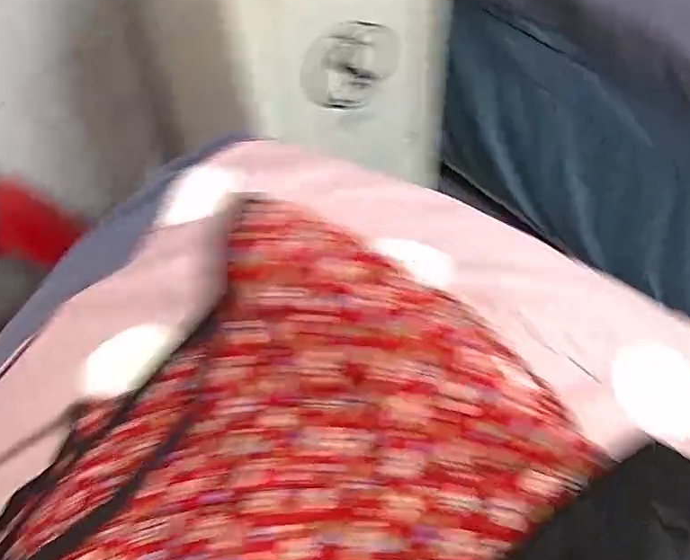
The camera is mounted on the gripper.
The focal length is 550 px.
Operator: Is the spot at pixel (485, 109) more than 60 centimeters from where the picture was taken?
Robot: yes
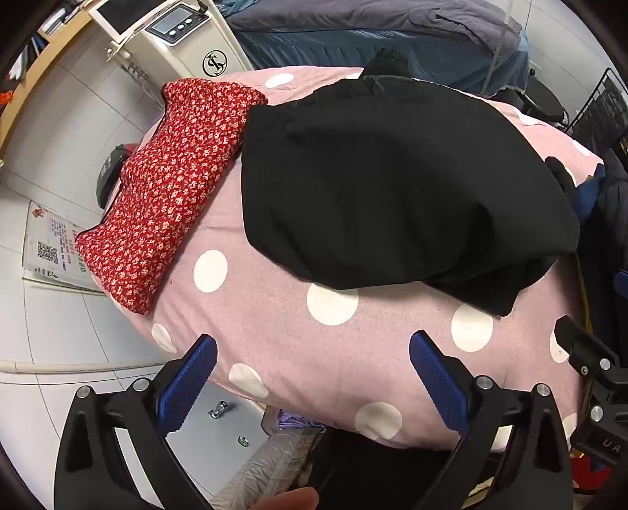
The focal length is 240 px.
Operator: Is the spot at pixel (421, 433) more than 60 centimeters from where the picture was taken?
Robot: no
